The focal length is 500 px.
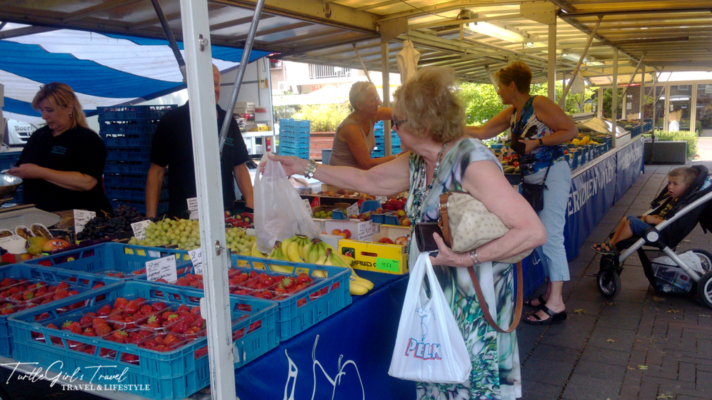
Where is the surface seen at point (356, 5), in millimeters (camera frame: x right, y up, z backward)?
(7, 2088, -5311)

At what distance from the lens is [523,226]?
5.84 feet

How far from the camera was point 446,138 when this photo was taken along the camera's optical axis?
1918mm

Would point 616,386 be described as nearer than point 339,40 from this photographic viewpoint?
Yes

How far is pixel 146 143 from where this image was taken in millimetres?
5571

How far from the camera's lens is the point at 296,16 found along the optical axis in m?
4.55

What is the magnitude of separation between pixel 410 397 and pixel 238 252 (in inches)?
48.7

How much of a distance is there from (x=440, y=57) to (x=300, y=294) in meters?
8.30

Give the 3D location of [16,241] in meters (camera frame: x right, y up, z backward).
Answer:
(-1.93, -0.23, -2.80)

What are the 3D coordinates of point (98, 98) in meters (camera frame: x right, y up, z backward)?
(-4.79, 1.90, -9.20)

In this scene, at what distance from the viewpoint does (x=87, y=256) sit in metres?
2.74

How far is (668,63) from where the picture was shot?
14.2m

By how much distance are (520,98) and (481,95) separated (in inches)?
569

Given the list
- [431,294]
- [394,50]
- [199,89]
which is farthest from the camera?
[394,50]

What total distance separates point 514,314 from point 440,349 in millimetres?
505

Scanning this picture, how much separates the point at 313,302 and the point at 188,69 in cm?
100

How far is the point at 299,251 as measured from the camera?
2.58 metres

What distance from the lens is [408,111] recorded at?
6.23ft

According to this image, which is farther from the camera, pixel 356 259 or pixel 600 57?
pixel 600 57

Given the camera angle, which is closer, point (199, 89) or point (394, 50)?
point (199, 89)

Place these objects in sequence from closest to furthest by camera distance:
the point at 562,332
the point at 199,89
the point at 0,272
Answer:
1. the point at 199,89
2. the point at 0,272
3. the point at 562,332

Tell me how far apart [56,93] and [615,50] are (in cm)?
973

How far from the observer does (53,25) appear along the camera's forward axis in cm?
410
